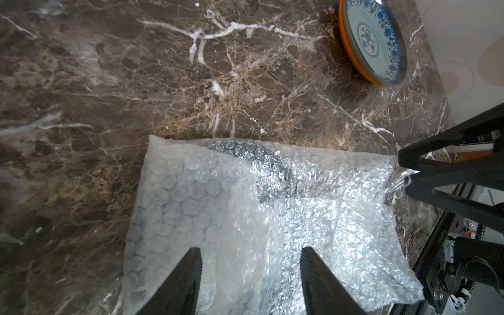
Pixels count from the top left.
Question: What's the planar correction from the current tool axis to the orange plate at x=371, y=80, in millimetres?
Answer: 174 mm to the right and 67 mm up

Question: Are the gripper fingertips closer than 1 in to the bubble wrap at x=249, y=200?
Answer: No

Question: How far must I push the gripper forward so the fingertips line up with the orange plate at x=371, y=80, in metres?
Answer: 0.207 m

